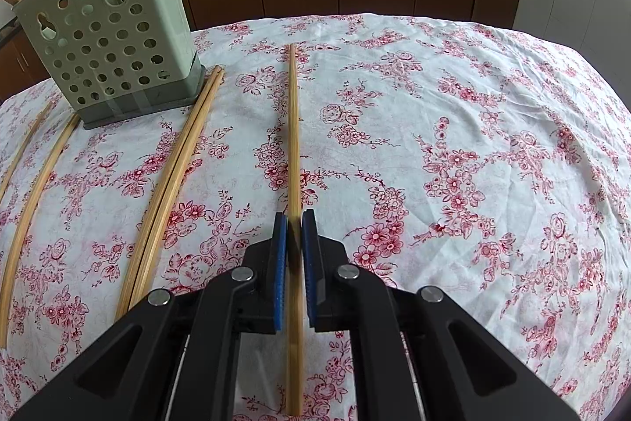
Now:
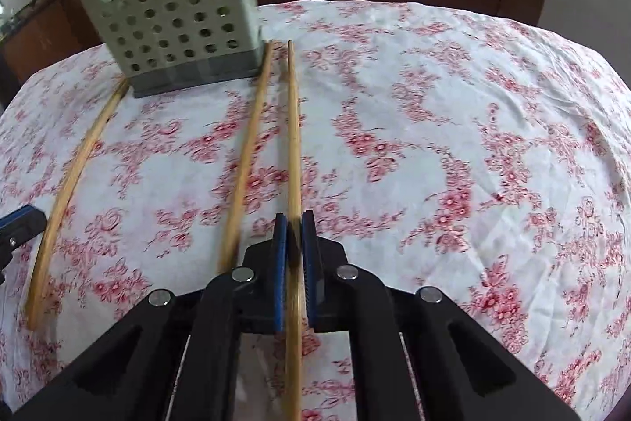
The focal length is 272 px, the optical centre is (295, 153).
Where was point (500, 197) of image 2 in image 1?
[441, 228]
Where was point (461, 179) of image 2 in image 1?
[392, 209]
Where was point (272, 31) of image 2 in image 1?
[213, 56]
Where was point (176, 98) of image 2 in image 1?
[118, 131]
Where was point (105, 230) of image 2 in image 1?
[54, 259]
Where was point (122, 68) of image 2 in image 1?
[71, 102]
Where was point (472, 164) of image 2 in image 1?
[408, 192]
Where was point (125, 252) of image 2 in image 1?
[68, 280]
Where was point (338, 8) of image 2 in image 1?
[284, 26]
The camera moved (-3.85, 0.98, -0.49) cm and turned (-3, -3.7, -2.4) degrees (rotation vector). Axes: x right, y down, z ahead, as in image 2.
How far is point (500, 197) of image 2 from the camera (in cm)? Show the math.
Match in image 1: (441, 228)
Lens distortion: too large to triangulate
Depth ≈ 12.5 cm
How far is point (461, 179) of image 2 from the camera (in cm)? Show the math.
Match in image 1: (392, 209)
Lens distortion: too large to triangulate
Depth ≈ 13.7 cm
